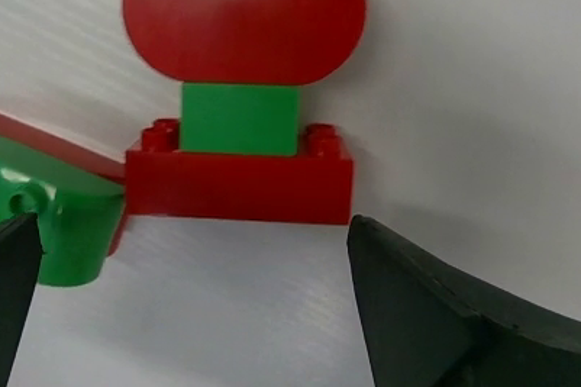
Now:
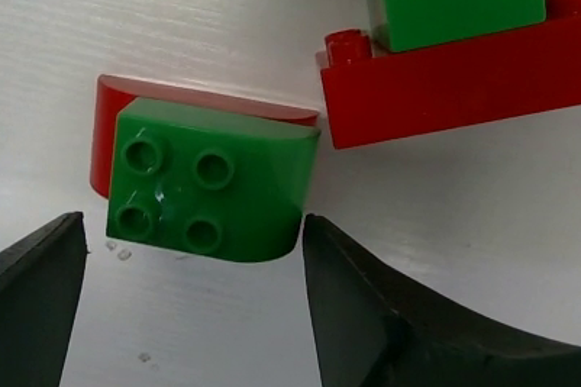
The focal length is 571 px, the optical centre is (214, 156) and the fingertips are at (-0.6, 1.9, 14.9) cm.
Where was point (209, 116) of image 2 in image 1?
[39, 161]
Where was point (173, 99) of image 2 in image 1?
[19, 139]
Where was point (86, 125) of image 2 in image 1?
out of view
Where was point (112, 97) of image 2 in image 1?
out of view
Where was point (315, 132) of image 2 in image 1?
[121, 195]
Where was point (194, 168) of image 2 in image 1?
[7, 202]
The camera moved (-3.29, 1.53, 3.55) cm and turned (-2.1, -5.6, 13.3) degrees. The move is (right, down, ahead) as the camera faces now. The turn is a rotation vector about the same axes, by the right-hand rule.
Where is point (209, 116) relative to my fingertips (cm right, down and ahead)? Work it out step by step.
Same point in image 1: (39, 161)
Lens distortion: small
Without the rotation = (39, 161) rotated by (2.1, 5.6, -13.3) degrees = (101, 173)
Shift in x = 101 - 209 = -108 px
Pixels from centre = 101 - 214 = -113 px
Depth = (focal length * move right - pixels from centre * move ahead) / shift = (571 * (-3.29) - (-113) * 3.55) / (-108) = (-1878.59 - (-401.15)) / (-108) = -1477.44 / (-108) = 13.7 cm
Right of the camera = (x - centre x) * depth / focal length = (209 - 214) * 13.7 / 571 = -0.1 cm
Down from the camera = (y - centre y) * depth / focal length = (116 - 156) * 13.7 / 571 = -1.0 cm
Offset = (right, down, depth) - fingertips = (-0.1, -1.0, 13.7) - (-0.6, 1.9, 14.9) = (0.5, -2.9, -1.2) cm
Between the fingers? no
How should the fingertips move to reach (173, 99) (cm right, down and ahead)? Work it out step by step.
Same point in image 1: (19, 139)
Lens distortion: small
Without the rotation = (19, 139) rotated by (2.1, 5.6, -13.3) degrees = (78, 157)
Shift in x = 78 - 173 = -95 px
Pixels from centre = 78 - 214 = -136 px
Depth = (focal length * move right - pixels from centre * move ahead) / shift = (571 * (-3.29) - (-136) * 3.55) / (-95) = (-1878.59 - (-482.8)) / (-95) = -1395.79 / (-95) = 14.7 cm
Right of the camera = (x - centre x) * depth / focal length = (173 - 214) * 14.7 / 571 = -1.1 cm
Down from the camera = (y - centre y) * depth / focal length = (99 - 156) * 14.7 / 571 = -1.5 cm
Offset = (right, down, depth) - fingertips = (-1.1, -1.5, 14.7) - (-0.6, 1.9, 14.9) = (-0.5, -3.4, -0.2) cm
Between the fingers? no
